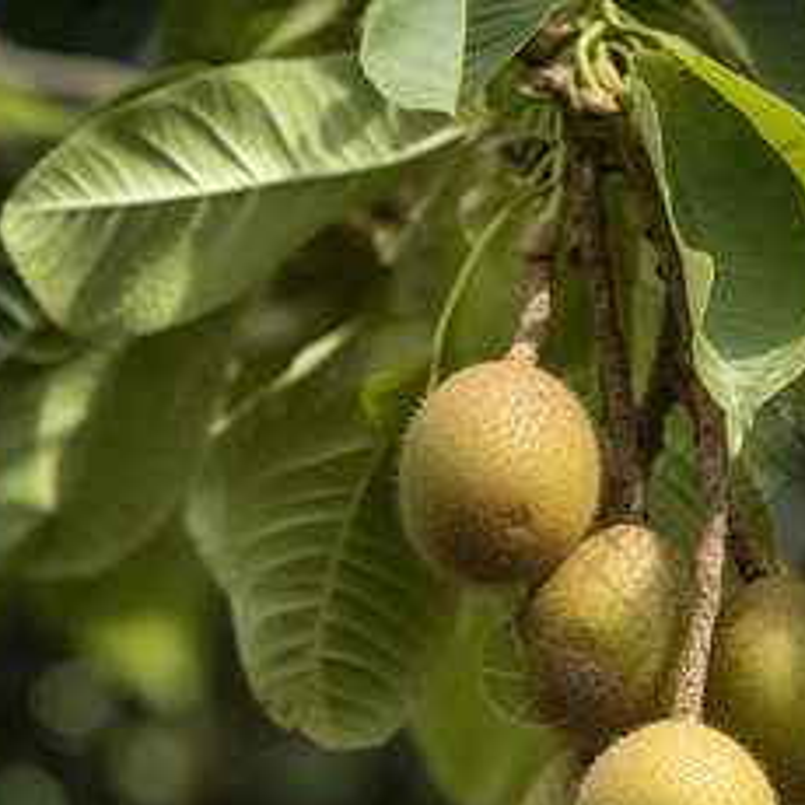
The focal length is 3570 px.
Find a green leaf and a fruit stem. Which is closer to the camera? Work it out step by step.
Green leaf: pixel (204, 190), depth ≈ 89.9 cm
Fruit stem: pixel (607, 330), depth ≈ 79.3 cm
Comparison: 79.3 < 89.9
Closer to the camera: fruit stem
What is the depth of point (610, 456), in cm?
81.5
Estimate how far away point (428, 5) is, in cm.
80.3
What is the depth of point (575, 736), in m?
0.78
